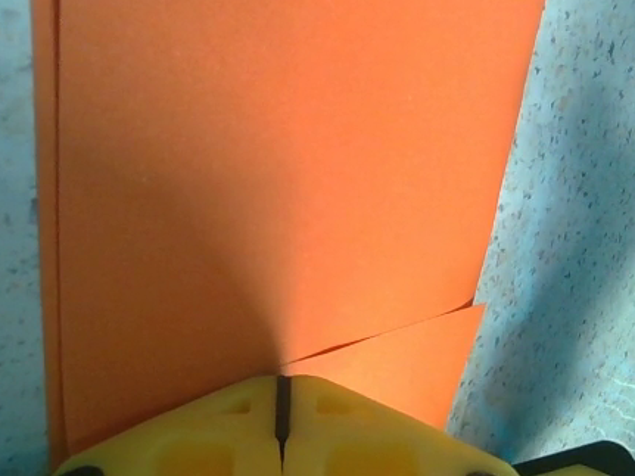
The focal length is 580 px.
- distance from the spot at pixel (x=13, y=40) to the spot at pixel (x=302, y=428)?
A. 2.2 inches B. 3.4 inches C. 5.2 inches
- A
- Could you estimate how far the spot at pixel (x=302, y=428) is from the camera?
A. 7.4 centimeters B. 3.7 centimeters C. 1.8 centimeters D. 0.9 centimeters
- A
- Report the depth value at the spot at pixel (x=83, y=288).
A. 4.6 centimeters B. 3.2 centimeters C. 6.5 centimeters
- C
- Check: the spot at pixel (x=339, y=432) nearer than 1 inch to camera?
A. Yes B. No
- B
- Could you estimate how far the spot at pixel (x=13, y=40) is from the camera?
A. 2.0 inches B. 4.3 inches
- A
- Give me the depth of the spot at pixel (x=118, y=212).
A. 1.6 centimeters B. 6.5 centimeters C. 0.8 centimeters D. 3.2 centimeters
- B
